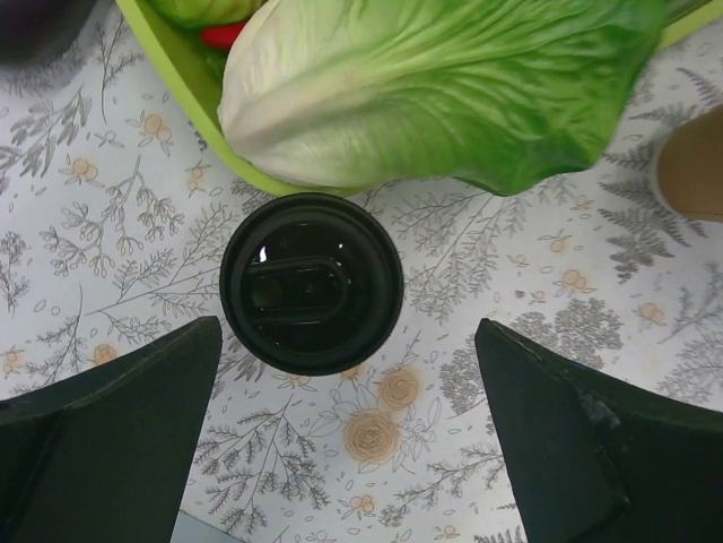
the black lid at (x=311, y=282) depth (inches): 8.0
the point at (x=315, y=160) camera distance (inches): 7.4
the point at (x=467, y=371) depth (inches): 12.2
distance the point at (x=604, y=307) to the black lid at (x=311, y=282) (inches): 8.7
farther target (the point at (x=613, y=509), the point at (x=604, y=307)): point at (x=604, y=307)
